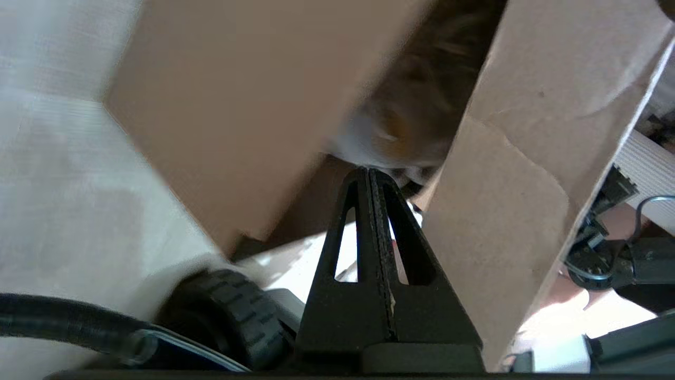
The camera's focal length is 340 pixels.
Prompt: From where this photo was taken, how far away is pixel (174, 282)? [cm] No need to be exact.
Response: 36 cm

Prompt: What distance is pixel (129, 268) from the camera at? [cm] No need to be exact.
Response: 30 cm

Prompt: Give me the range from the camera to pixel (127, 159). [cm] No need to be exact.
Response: 23 cm

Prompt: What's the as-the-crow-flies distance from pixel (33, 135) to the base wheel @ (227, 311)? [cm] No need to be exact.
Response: 23 cm

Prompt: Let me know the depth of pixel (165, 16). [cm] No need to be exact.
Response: 17 cm

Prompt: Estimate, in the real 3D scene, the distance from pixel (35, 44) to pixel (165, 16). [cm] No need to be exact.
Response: 6 cm

